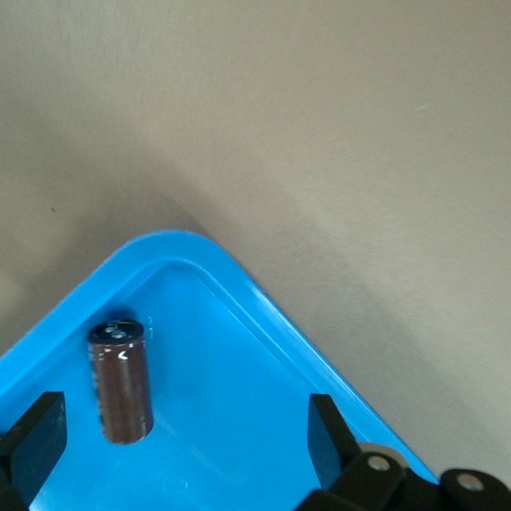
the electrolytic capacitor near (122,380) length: 6.4 centimetres.
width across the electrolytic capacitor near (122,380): 2.7 centimetres.
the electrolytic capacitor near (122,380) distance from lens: 20.3 centimetres.
